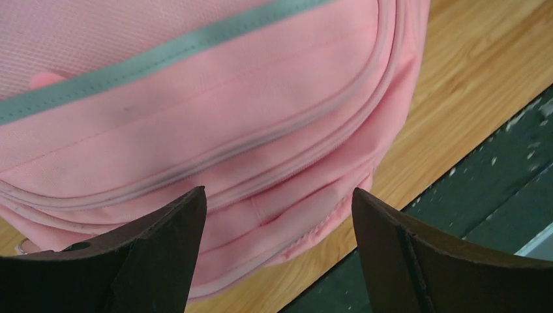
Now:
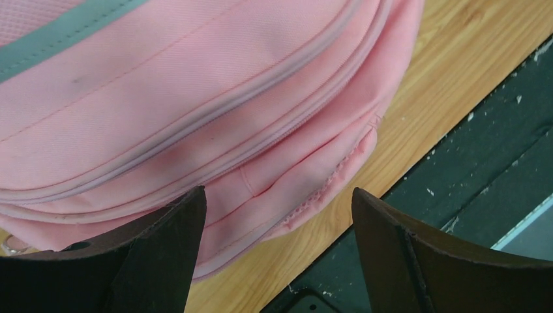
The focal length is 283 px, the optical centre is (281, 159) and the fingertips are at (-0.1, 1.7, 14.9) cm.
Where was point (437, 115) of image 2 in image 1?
[424, 167]
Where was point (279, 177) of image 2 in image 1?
[285, 210]
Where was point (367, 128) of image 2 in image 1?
[366, 174]
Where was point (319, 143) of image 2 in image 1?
[323, 183]
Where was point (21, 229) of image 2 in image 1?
[37, 234]
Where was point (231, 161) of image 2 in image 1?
[244, 191]
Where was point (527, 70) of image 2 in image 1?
[501, 137]
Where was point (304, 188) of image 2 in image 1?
[305, 222]
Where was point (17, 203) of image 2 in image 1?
[45, 209]
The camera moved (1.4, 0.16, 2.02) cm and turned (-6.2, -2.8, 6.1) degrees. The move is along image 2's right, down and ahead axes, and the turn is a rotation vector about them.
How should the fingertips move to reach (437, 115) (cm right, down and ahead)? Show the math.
Match in image 1: (424, 167)
Lens distortion: small
Corrected for the turn = (424, 167) rotated by (6.2, 2.8, -6.1) degrees = (441, 120)
Disparity in y = 120 − 115 = 5 px, too small to triangulate
Estimated depth ≈ 23.3 cm
Right of the camera ≈ 13.0 cm
Down from the camera ≈ -3.6 cm
From the fingertips = (right, down, depth) − fingertips = (13.0, -3.6, 23.3) − (-0.1, 1.7, 14.9) = (13.1, -5.3, 8.4) cm
Would closing now pinch that exact spot? no
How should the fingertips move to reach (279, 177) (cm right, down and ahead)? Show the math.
Match in image 1: (285, 210)
Lens distortion: small
Corrected for the turn = (285, 210) rotated by (6.2, 2.8, -6.1) degrees = (302, 178)
Disparity in x = 302 − 279 = 23 px
Pixels from centre = 302 − 281 = 21 px
Depth = (focal length × move right − pixels from centre × move ahead) ÷ disparity = (283 × 1.4 − 21 × 2.02) ÷ 23 = (396.2 − 42.42) ÷ 23 = 353.78 ÷ 23 = 15.4 cm
Right of the camera = (x − centre x) × depth ÷ focal length = (279 − 281) × 15.4 ÷ 283 = -0.1 cm
Down from the camera = (y − centre y) × depth ÷ focal length = (177 − 159) × 15.4 ÷ 283 = 1.0 cm
From the fingertips = (right, down, depth) − fingertips = (-0.1, 1.0, 15.4) − (-0.1, 1.7, 14.9) = (0.0, -0.7, 0.5) cm
Would closing now pinch that exact spot? maybe
